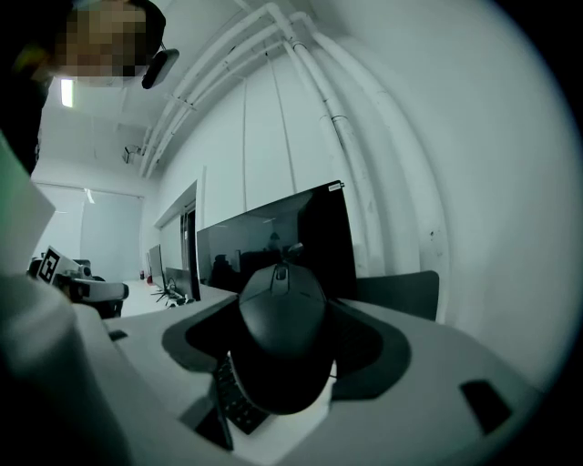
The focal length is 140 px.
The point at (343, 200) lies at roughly 235 mm from the camera.
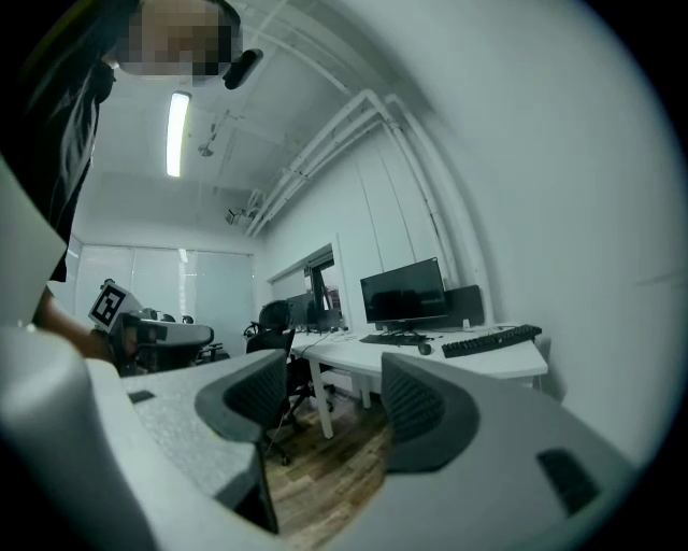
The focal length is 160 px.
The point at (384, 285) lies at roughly 1160 mm from the camera.
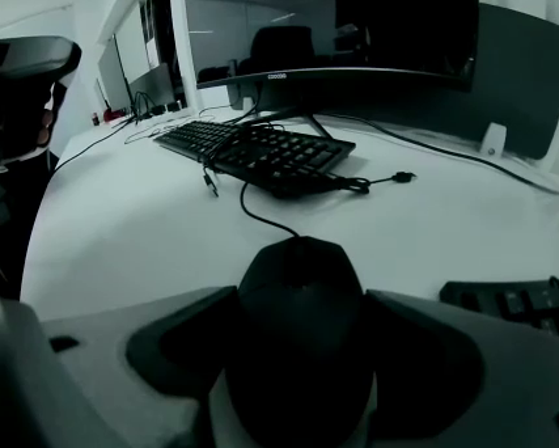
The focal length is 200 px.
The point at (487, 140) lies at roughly 209 mm from the camera.
